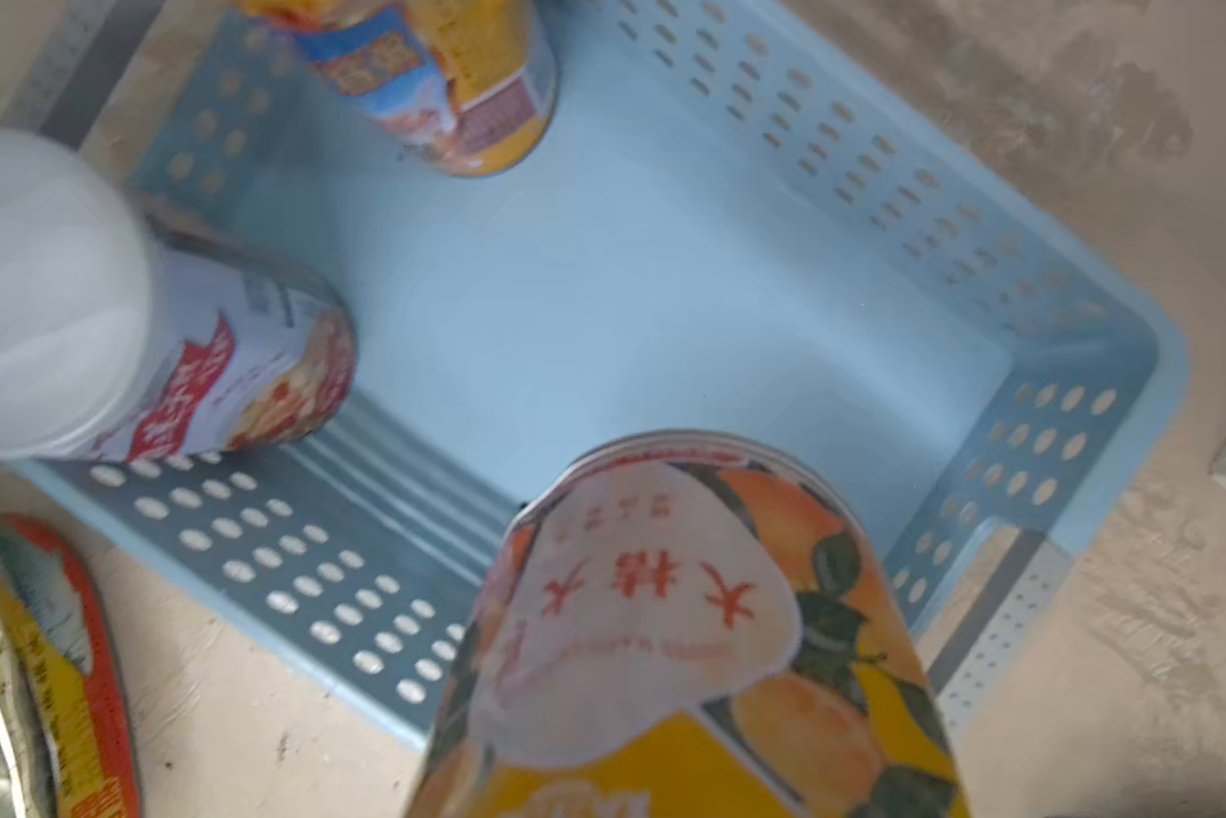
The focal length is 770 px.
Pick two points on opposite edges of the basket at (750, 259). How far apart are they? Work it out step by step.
Actual size ≈ 21.2 cm
Edges: (361, 704), (825, 43)
Size in the image = sqrt((825 - 361)^2 + (704 - 43)^2) = 808 px
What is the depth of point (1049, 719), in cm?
30.8
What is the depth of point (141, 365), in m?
0.172
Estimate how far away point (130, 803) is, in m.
0.294
